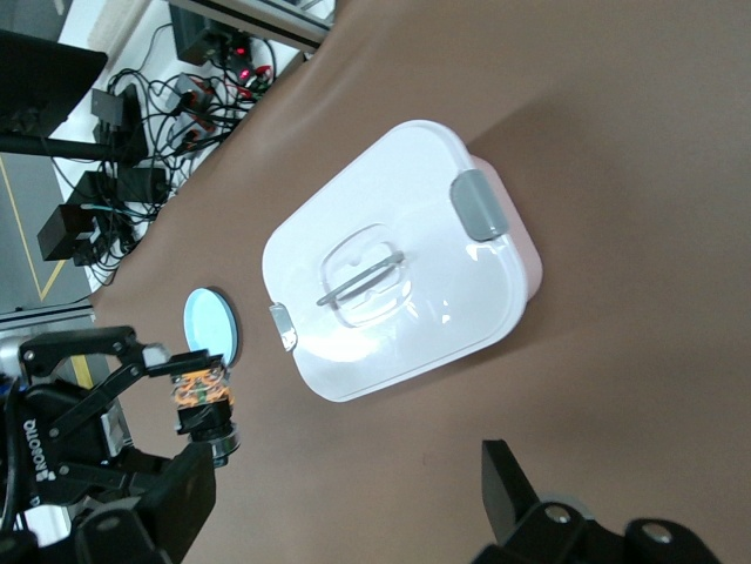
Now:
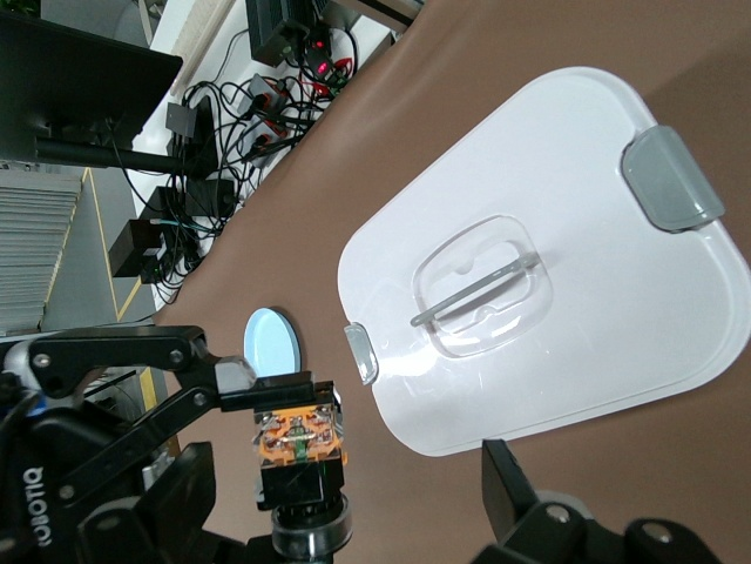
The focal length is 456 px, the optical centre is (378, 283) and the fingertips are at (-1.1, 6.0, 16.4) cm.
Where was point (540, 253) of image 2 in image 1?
[404, 252]
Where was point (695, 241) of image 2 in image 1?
[491, 247]
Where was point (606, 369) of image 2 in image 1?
[444, 332]
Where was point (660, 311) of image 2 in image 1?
[473, 293]
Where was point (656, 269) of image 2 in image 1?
[471, 265]
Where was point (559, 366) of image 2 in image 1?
[417, 331]
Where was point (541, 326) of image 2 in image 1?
[406, 303]
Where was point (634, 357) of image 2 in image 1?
[460, 324]
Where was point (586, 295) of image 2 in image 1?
[432, 282]
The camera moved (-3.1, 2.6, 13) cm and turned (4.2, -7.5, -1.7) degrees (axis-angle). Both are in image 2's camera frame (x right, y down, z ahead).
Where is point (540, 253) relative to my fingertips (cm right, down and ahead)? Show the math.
In image 1: (404, 252)
Lens distortion: small
Without the rotation = (404, 252) rotated by (-4.2, 7.5, 1.7) degrees = (465, 287)
Parallax in x = 465 - 540 = -75 px
Pixels from centre = 465 - 378 = 87 px
Depth = (focal length * move right - pixels from centre * move ahead) / parallax = (456 * (-3.1) - 87 * 13) / (-75) = (-1413.6 - 1131) / (-75) = -2544.6 / (-75) = 33.9 cm
Right of the camera = (x - centre x) * depth / focal length = (540 - 378) * 33.9 / 456 = 12.0 cm
Down from the camera = (y - centre y) * depth / focal length = (253 - 283) * 33.9 / 456 = -2.2 cm
Offset = (right, down, depth) - fingertips = (12.0, -2.2, 33.9) - (-1.1, 6.0, 16.4) = (13.1, -8.2, 17.5) cm
Would the fingertips close on that exact spot? no
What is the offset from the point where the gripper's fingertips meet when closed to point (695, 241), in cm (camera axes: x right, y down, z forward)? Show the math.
In image 1: (491, 247)
Lens distortion: small
Without the rotation = (491, 247) rotated by (-4.2, 7.5, 1.7) degrees = (557, 284)
Parallax in x = 557 - 695 = -138 px
Pixels from centre = 557 - 378 = 179 px
Depth = (focal length * move right - pixels from centre * move ahead) / parallax = (456 * (-3.1) - 179 * 13) / (-138) = (-1413.6 - 2327) / (-138) = -3740.6 / (-138) = 27.1 cm
Right of the camera: about 19.1 cm
Down from the camera: about -2.5 cm
Offset = (right, down, depth) - fingertips = (19.1, -2.5, 27.1) - (-1.1, 6.0, 16.4) = (20.2, -8.5, 10.7) cm
Would the fingertips close on that exact spot? no
